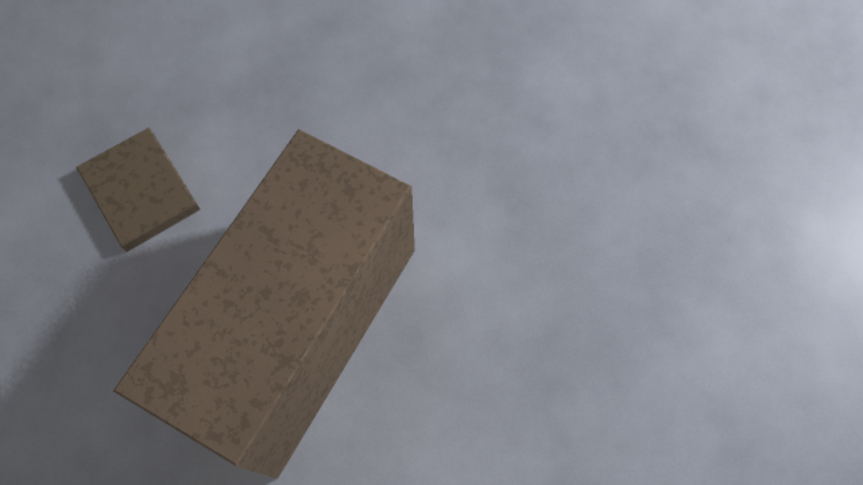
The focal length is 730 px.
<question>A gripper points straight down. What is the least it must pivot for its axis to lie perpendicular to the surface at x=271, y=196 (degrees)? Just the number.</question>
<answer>0</answer>
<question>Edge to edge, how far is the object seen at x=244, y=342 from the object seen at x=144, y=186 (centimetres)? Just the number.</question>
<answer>5.0</answer>
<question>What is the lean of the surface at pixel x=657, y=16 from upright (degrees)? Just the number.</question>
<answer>90</answer>
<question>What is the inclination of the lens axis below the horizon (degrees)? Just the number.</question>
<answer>69</answer>
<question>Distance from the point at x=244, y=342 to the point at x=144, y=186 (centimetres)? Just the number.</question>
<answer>13.4</answer>
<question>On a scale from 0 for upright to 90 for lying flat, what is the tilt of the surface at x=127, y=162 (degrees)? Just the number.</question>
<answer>90</answer>
